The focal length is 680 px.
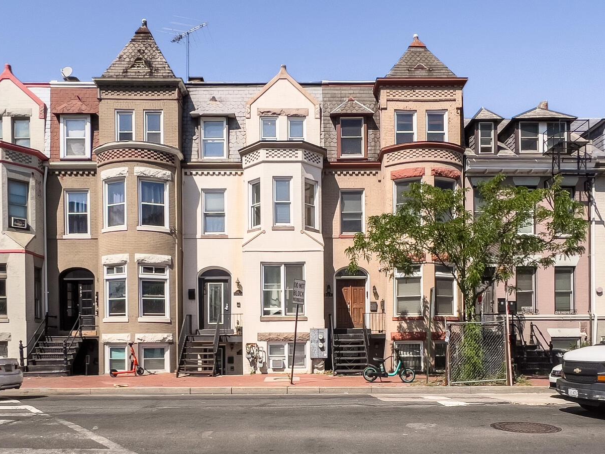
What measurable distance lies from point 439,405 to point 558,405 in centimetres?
273

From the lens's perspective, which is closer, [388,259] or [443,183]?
[388,259]

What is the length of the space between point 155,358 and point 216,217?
18.8 ft

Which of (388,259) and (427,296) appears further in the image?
(427,296)

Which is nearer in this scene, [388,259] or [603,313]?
[388,259]

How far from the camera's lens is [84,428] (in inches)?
441

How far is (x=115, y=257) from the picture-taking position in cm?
2383

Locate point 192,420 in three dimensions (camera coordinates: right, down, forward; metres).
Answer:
(-1.98, 3.47, 12.11)

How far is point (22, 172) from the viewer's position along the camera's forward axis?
79.0 feet

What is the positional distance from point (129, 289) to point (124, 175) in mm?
4045

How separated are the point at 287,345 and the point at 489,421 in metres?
12.7

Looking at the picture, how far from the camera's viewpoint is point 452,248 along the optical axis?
19.4 meters

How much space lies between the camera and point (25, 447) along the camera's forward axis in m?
9.72

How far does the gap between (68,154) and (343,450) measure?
19593mm

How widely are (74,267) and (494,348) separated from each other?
50.6 feet

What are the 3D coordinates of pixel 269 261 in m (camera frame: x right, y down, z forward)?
(-1.18, 1.22, 24.30)

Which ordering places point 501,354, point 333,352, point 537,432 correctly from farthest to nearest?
point 333,352
point 501,354
point 537,432

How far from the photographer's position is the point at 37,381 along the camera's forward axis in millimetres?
20380

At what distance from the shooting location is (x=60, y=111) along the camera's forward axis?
2560 centimetres

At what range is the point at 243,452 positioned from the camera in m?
9.49

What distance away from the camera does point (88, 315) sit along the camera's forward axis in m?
25.3

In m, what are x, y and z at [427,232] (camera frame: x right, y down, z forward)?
(3.47, 0.14, 19.04)

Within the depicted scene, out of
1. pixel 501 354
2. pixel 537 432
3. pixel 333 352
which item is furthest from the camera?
pixel 333 352
